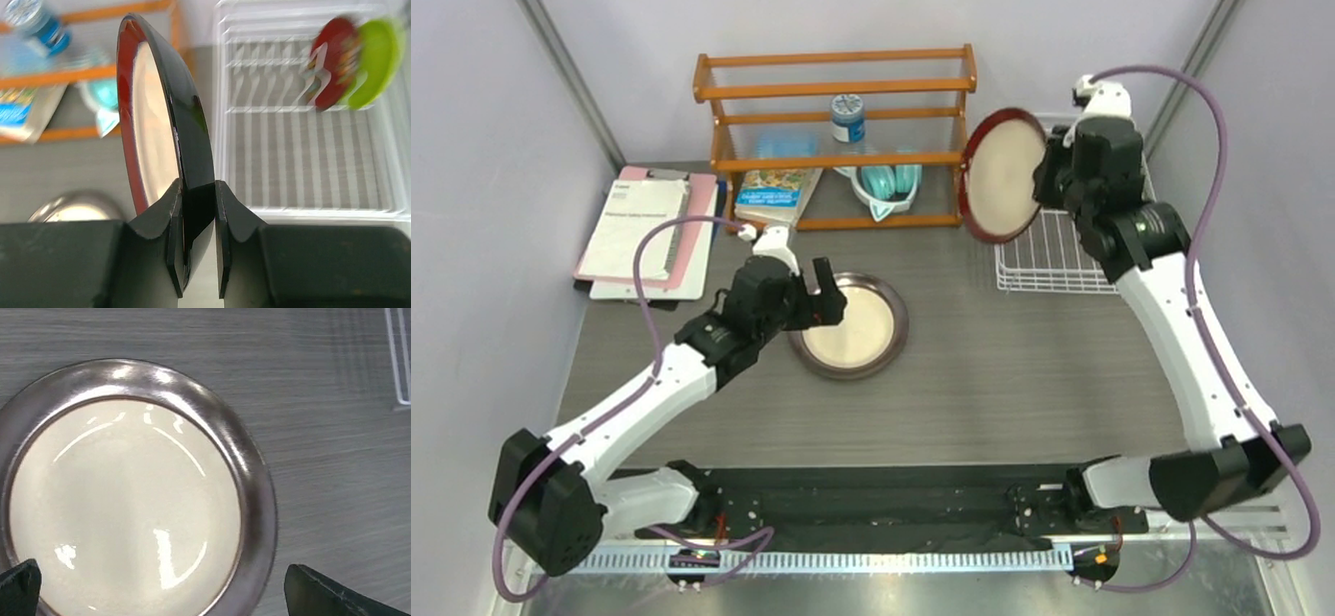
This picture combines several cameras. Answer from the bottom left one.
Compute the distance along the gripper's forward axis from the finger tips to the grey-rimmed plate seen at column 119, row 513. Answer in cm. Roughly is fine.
11

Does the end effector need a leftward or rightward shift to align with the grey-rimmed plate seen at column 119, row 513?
left

